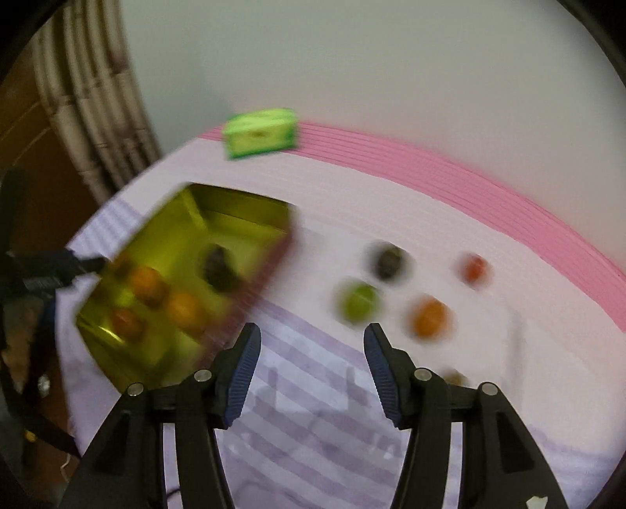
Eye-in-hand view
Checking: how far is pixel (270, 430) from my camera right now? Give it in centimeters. Looks like 15.7 cm.
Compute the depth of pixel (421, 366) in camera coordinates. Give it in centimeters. It's about 18.3 cm away.
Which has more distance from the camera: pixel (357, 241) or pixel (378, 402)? Pixel (357, 241), I'd say.
